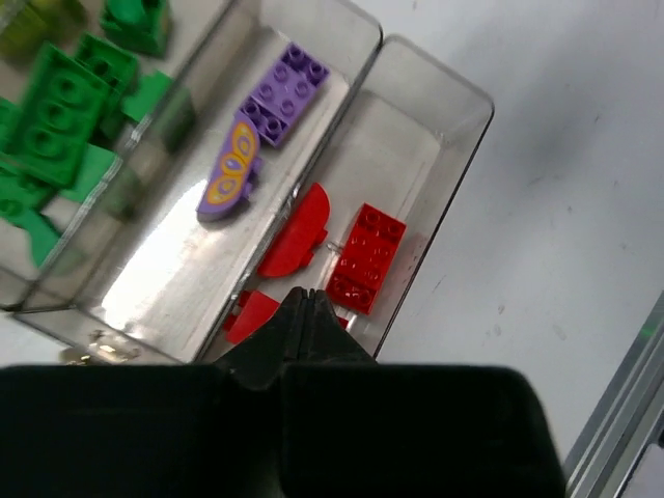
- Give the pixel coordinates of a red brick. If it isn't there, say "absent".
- (365, 257)
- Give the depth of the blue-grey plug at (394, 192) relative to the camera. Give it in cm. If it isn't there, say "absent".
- absent
